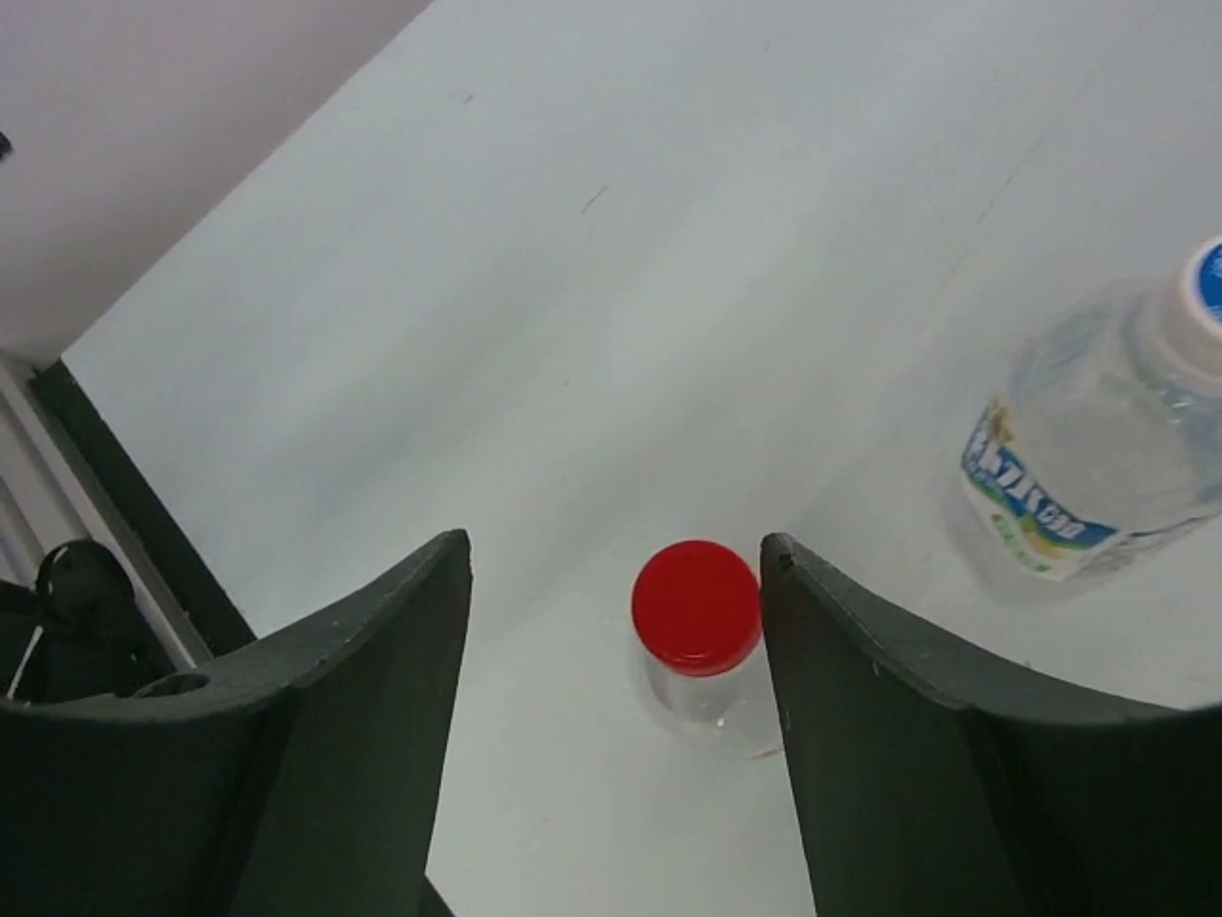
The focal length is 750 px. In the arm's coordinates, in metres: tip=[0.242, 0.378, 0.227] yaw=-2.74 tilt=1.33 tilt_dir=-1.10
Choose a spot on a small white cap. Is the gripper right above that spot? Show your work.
Small white cap: at (1186, 323)
Going straight down, the gripper lands at: (650, 589)
Offset right in the picture ≈ 0.118 m
Offset up in the picture ≈ 0.043 m
Picture right, in the arm's axes = (cos(yaw), sin(yaw)) = (cos(-2.74), sin(-2.74)) = (-0.920, -0.391)
Picture up, in the arm's axes = (-sin(yaw), cos(yaw)) = (0.391, -0.920)
Move = offset right × picture right + offset up × picture up = 0.118 × (-0.920, -0.391) + 0.043 × (0.391, -0.920) = (-0.092, -0.086) m
New position = tip + move = (0.242, 0.378) + (-0.092, -0.086) = (0.150, 0.292) m
Length of the move = √((-0.092)² + (-0.086)²) = 0.126 m
Lined up (within 0.02 m)? 0.126 ≥ 0.02, so no
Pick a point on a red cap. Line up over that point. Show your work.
Red cap: at (697, 591)
Going straight down, the gripper lands at: (650, 589)
Offset right in the picture ≈ 0.010 m
Offset up in the picture ≈ -0.001 m
Picture right, in the arm's axes = (cos(yaw), sin(yaw)) = (cos(-2.74), sin(-2.74)) = (-0.920, -0.391)
Picture up, in the arm's axes = (-sin(yaw), cos(yaw)) = (0.391, -0.920)
Move = offset right × picture right + offset up × picture up = 0.010 × (-0.920, -0.391) + (-0.001) × (0.391, -0.920) = (-0.010, -0.003) m
New position = tip + move = (0.242, 0.378) + (-0.010, -0.003) = (0.232, 0.375) m
Length of the move = √((-0.010)² + (-0.003)²) = 0.010 m
Lined up before the move (within 0.02 m)? 0.010 < 0.02, so yes
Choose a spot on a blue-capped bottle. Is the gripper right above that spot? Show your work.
Blue-capped bottle: at (1093, 457)
Going straight down, the gripper lands at: (650, 589)
Offset right in the picture ≈ 0.110 m
Offset up in the picture ≈ 0.034 m
Picture right, in the arm's axes = (cos(yaw), sin(yaw)) = (cos(-2.74), sin(-2.74)) = (-0.920, -0.391)
Picture up, in the arm's axes = (-sin(yaw), cos(yaw)) = (0.391, -0.920)
Move = offset right × picture right + offset up × picture up = 0.110 × (-0.920, -0.391) + 0.034 × (0.391, -0.920) = (-0.088, -0.074) m
New position = tip + move = (0.242, 0.378) + (-0.088, -0.074) = (0.154, 0.304) m
Length of the move = √((-0.088)² + (-0.074)²) = 0.115 m
Lined up (within 0.02 m)? 0.115 ≥ 0.02, so no
